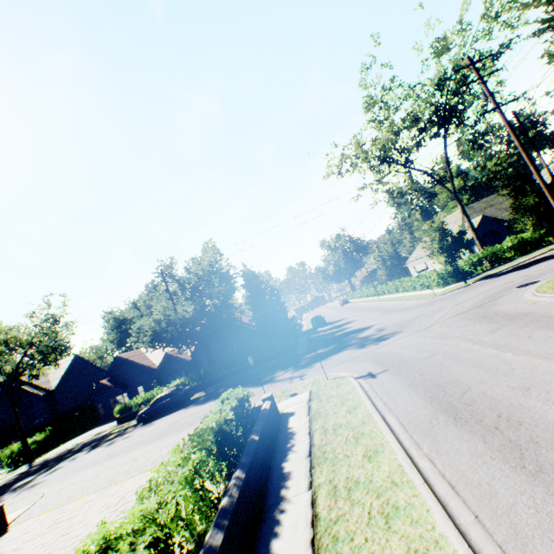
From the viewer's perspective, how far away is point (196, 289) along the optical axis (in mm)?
30766

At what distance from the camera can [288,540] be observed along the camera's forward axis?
190 inches

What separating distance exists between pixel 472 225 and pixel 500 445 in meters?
30.6

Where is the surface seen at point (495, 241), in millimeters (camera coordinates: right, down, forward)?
(27272, -4482, 34562)

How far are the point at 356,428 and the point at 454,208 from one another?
77904 millimetres

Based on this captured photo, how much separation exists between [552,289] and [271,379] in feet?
51.2

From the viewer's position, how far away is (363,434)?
7.14 meters

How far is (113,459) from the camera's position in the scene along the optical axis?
51.6ft

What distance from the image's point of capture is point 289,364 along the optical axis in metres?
21.6

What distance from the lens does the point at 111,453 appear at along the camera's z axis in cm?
1756

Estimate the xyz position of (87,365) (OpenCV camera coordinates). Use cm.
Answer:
(-3209, 1505, 4700)

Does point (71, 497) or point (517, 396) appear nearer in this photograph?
point (517, 396)

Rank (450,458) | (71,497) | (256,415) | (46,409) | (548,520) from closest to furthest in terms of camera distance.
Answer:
1. (548,520)
2. (450,458)
3. (256,415)
4. (71,497)
5. (46,409)

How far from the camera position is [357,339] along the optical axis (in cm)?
1994

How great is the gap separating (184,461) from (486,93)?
1906cm

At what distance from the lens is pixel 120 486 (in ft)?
36.7

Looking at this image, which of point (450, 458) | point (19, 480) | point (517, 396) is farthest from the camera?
point (19, 480)

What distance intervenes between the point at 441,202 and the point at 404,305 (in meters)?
58.4

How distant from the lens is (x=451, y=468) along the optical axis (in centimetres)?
501

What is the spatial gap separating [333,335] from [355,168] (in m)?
19.8

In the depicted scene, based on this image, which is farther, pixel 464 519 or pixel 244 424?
pixel 244 424

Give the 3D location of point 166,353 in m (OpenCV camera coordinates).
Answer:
(-14.67, 10.18, 36.81)

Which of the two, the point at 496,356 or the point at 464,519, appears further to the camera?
the point at 496,356
